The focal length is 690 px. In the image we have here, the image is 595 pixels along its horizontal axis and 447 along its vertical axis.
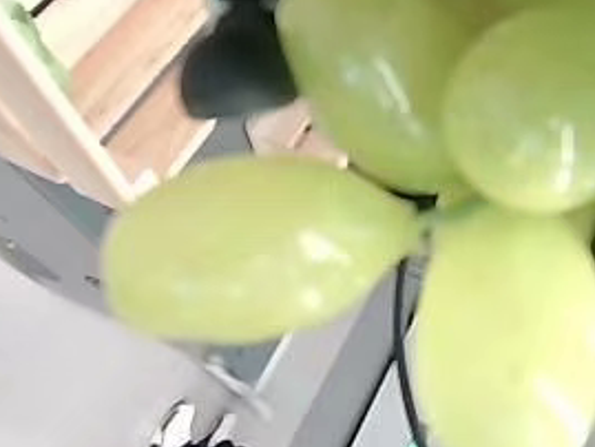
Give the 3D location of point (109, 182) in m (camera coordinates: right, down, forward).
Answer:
(-0.111, -0.024, 0.474)

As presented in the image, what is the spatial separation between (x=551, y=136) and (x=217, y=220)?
0.054m

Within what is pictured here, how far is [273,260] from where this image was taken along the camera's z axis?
0.112m

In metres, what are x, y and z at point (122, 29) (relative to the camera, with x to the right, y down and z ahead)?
(-0.123, -0.142, 0.574)

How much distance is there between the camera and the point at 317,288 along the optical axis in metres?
0.113

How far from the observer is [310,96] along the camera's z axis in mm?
112

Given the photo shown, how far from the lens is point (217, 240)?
0.372ft

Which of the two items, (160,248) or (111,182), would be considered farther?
(111,182)

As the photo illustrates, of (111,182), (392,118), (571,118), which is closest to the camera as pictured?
(571,118)

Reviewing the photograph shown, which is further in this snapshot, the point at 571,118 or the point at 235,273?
the point at 235,273

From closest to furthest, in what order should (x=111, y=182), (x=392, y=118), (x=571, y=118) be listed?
(x=571, y=118) < (x=392, y=118) < (x=111, y=182)

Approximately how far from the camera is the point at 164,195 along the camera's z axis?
0.121 metres

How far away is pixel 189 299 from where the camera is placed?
0.383 ft

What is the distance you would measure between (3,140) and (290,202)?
18.16 inches

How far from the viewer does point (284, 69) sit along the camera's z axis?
11.8 centimetres

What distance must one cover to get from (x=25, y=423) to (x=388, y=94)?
1.814 meters

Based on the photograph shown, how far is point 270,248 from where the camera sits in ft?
0.365

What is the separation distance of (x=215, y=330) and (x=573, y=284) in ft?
0.195

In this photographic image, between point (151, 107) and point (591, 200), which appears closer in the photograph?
point (591, 200)

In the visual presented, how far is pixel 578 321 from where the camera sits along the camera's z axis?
9.8 cm

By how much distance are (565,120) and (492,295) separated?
0.030 meters

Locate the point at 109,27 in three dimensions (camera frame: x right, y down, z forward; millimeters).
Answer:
(-133, -144, 577)
